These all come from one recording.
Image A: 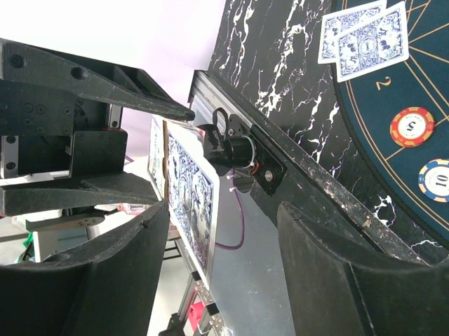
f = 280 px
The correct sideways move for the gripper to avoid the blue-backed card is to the left.
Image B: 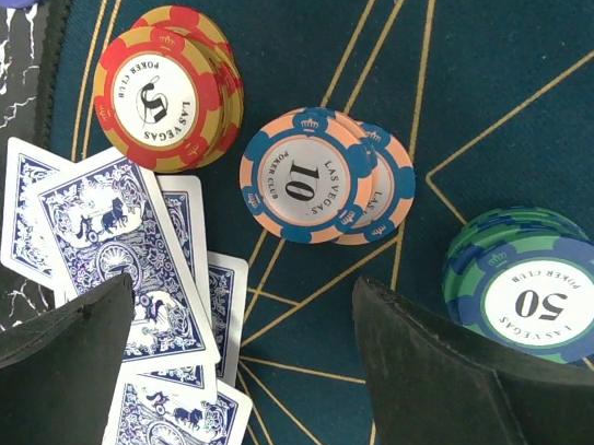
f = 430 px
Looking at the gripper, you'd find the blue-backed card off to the left in this shot.
